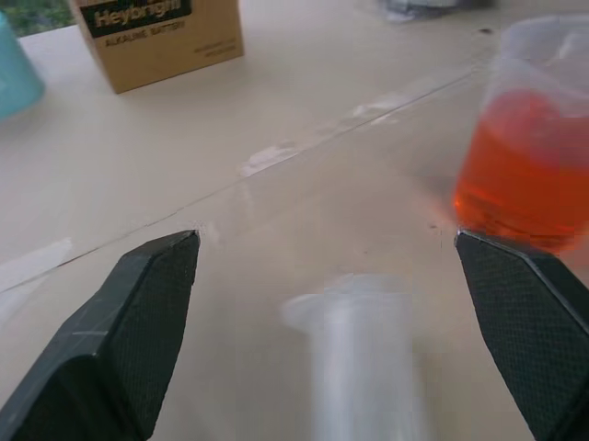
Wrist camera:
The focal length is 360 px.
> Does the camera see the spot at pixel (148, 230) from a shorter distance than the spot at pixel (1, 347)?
nope
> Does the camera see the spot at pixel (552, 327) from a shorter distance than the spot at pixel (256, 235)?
yep
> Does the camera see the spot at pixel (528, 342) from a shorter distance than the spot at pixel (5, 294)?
yep
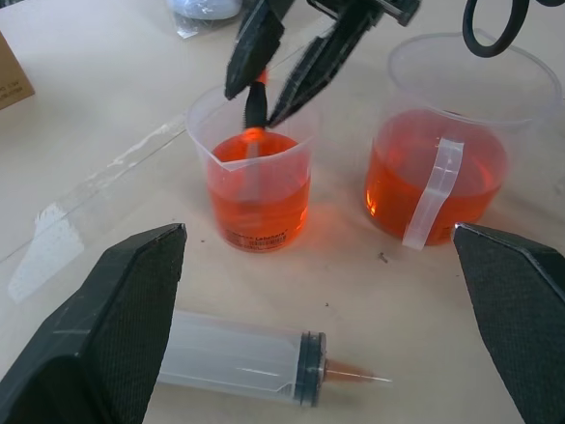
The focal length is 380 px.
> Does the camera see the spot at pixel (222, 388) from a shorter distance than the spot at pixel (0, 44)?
yep
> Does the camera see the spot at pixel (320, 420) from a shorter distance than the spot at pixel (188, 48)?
yep
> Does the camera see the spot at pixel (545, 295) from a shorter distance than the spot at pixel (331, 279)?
yep
